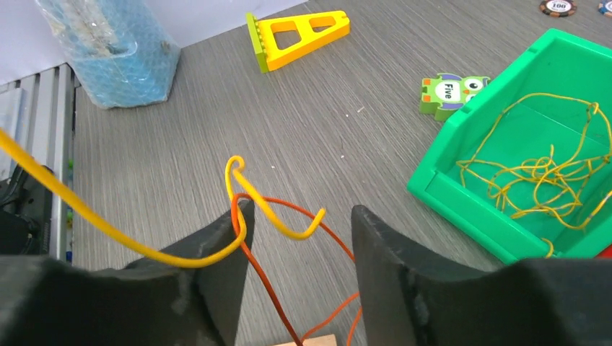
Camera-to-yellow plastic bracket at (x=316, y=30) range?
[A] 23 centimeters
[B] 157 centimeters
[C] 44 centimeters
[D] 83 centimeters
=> C
